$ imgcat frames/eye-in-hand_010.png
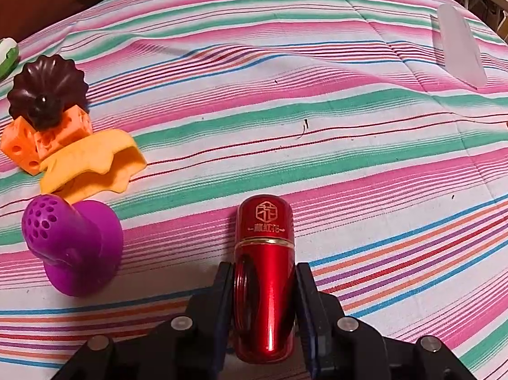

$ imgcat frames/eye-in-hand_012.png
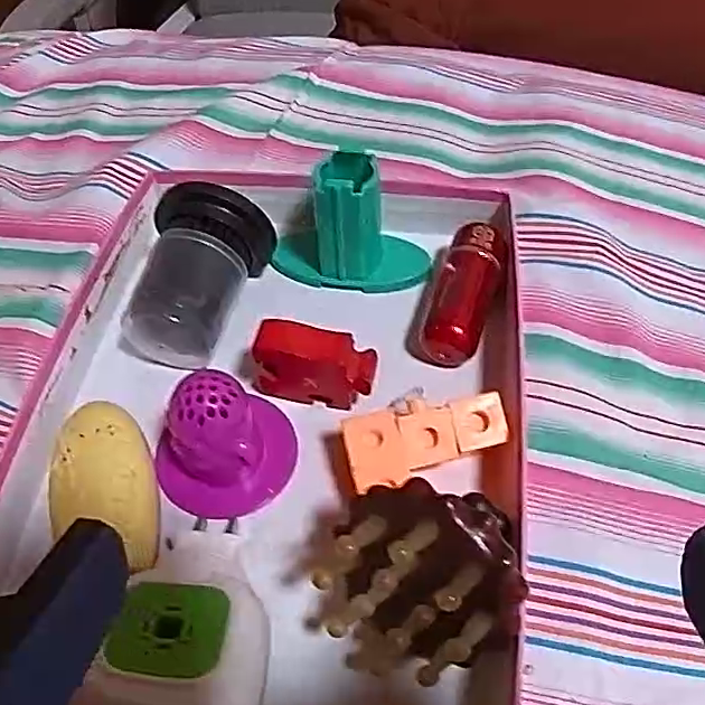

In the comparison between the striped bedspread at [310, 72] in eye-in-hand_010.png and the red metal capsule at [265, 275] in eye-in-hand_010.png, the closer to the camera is the red metal capsule.
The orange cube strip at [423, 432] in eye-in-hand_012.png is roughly 2.7 cm across.
